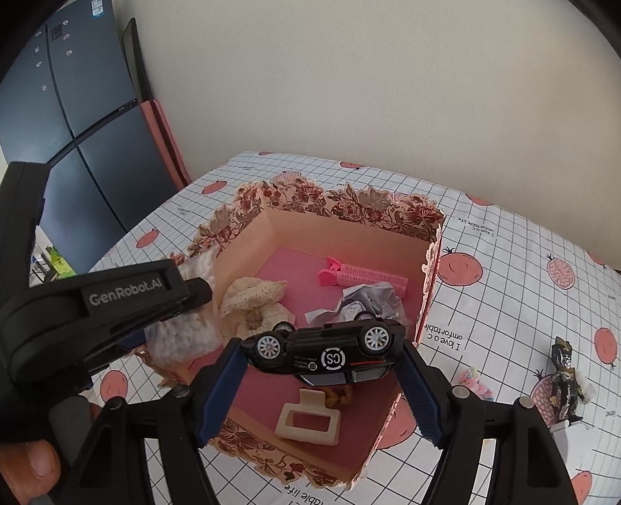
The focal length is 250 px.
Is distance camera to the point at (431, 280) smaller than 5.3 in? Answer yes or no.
No.
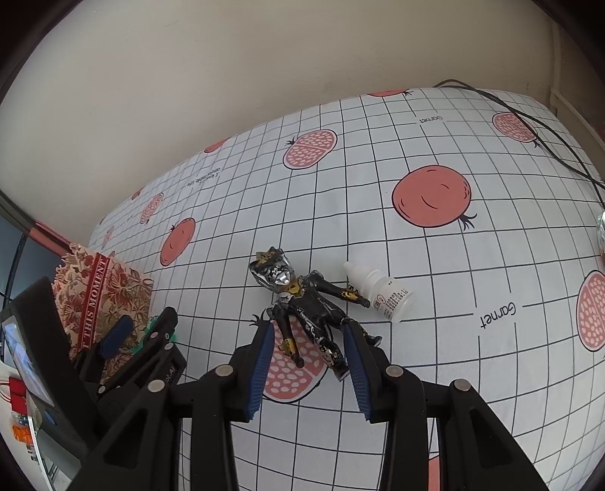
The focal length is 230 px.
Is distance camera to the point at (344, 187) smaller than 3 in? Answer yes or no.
No.
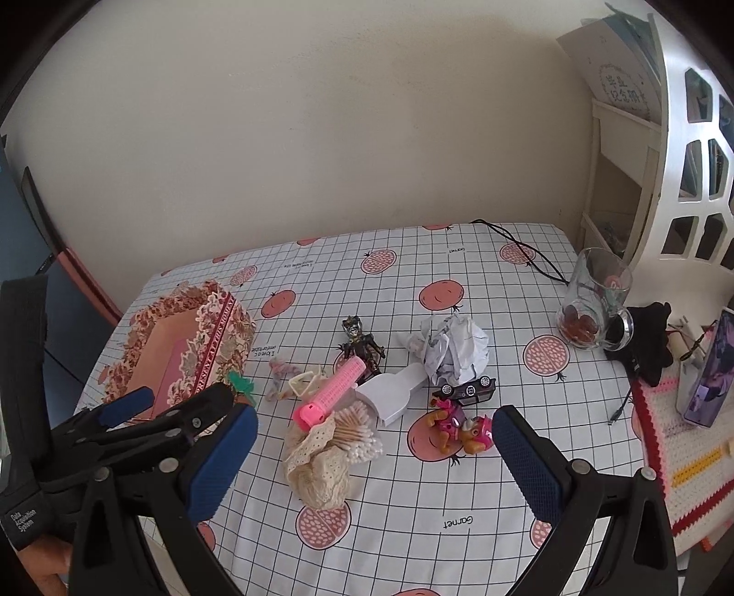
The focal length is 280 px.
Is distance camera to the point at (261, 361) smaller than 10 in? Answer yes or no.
No.
